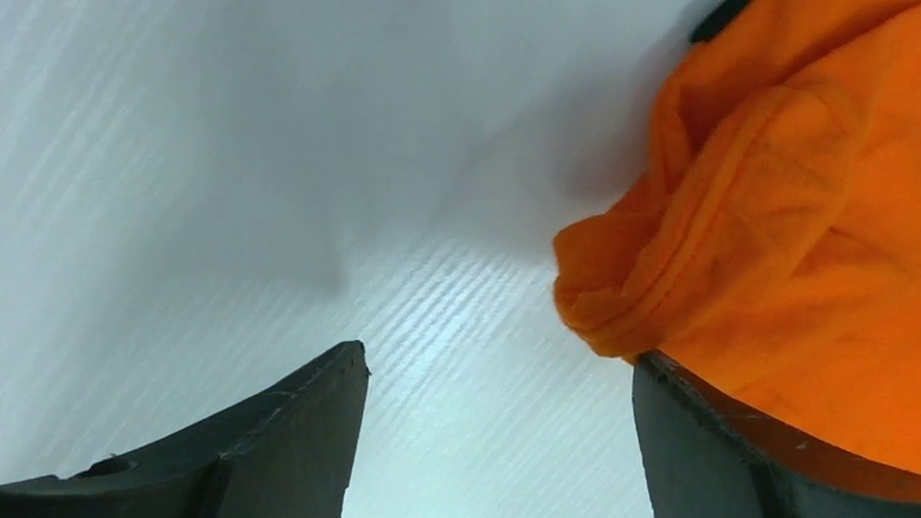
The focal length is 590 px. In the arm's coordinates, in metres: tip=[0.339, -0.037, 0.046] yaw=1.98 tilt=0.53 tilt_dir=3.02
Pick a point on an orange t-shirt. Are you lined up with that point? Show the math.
Orange t-shirt: pixel (853, 222)
Going straight down, the gripper lands at: (464, 309)
Offset right in the picture ≈ 0.124 m
Offset up in the picture ≈ 0.020 m
Picture right, in the arm's axes = (cos(yaw), sin(yaw)) = (cos(1.98), sin(1.98)) = (-0.398, 0.917)
Picture up, in the arm's axes = (-sin(yaw), cos(yaw)) = (-0.917, -0.398)
Move = offset right × picture right + offset up × picture up = 0.124 × (-0.398, 0.917) + 0.020 × (-0.917, -0.398) = (-0.068, 0.106) m
New position = tip + move = (0.339, -0.037) + (-0.068, 0.106) = (0.271, 0.069) m
Length of the move = √((-0.068)² + 0.106²) = 0.126 m
Lined up (within 0.02 m)? 0.126 ≥ 0.02, so no
